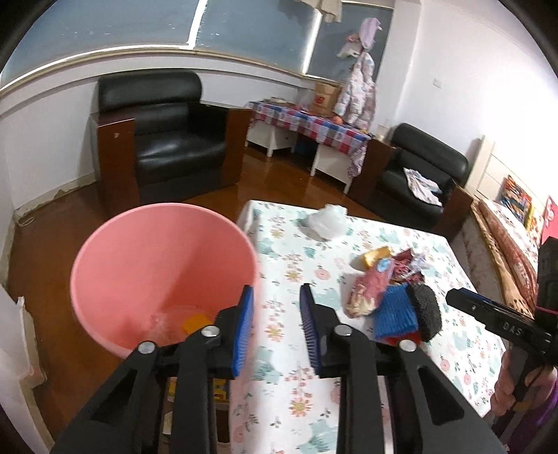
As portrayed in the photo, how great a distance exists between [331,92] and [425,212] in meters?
1.36

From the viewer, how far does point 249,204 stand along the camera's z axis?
37.3 cm

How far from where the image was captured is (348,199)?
5.528ft

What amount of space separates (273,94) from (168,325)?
2.48m

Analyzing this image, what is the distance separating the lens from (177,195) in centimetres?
110.3

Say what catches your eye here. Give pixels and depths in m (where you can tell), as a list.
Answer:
- black sponge [427,311]: 0.209 m
- small orange scrap [195,323]
- patterned cover [506,238]
- blue scrubber [396,311]: 0.223 m
- pink bucket [157,276]: 0.319 m
- floral table [289,279]: 0.276 m

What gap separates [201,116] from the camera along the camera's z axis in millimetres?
1178

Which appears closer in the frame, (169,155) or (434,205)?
(169,155)

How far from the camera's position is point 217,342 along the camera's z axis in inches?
2.84

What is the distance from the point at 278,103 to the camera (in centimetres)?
197.4

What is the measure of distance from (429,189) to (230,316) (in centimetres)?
178.3

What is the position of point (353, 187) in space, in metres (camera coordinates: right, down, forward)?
(0.614, -0.402, 1.639)

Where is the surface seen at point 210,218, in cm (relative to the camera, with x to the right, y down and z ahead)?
(-9.2, -2.6, 28.6)

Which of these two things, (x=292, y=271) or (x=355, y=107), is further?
(x=355, y=107)

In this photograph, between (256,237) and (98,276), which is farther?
(256,237)

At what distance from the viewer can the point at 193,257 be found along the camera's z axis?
0.32 m

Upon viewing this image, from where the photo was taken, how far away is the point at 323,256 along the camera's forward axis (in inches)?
12.78

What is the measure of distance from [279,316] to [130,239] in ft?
0.75
